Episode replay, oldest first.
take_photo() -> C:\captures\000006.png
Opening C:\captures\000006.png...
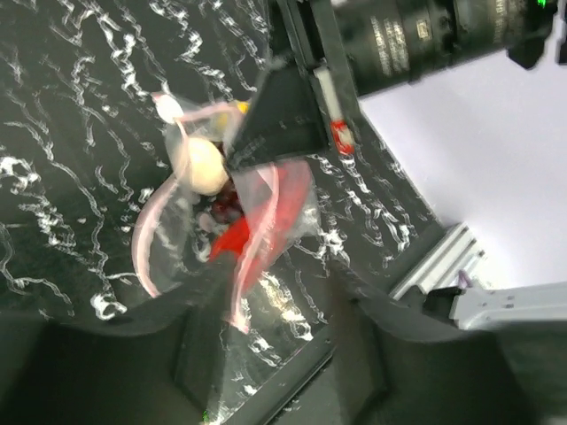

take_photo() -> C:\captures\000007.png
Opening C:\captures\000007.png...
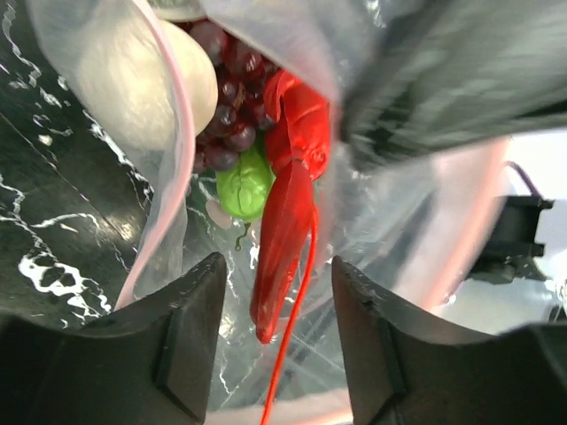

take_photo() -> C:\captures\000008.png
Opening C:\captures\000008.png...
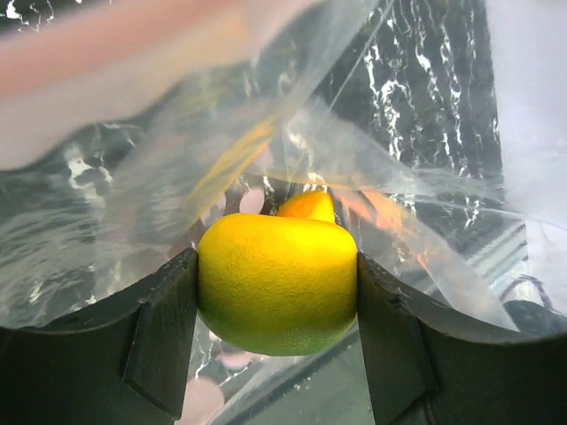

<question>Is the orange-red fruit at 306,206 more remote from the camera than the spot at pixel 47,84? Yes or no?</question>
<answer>yes</answer>
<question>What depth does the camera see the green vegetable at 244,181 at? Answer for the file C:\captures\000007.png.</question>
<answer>About 24.0 cm from the camera.</answer>
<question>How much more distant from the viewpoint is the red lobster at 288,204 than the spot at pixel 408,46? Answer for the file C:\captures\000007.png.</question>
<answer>It's 10.8 cm farther away.</answer>
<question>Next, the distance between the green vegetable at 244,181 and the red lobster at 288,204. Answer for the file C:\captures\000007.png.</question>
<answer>~9.1 cm</answer>
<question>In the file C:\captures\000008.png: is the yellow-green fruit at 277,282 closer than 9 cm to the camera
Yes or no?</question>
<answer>no</answer>
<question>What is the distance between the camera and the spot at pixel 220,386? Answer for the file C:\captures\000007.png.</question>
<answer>Depth: 31.0 cm.</answer>
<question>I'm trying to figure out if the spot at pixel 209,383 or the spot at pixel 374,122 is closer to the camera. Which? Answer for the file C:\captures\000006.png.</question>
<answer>The spot at pixel 209,383, I think.</answer>
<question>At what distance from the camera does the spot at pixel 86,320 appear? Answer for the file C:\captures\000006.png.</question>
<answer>Roughly 37.4 cm.</answer>
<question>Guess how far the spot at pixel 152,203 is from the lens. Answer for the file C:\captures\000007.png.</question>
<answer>That's 28.1 cm.</answer>
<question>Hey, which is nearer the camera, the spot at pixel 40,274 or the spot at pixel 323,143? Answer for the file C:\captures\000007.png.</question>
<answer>It looks like the spot at pixel 323,143 is nearer.</answer>
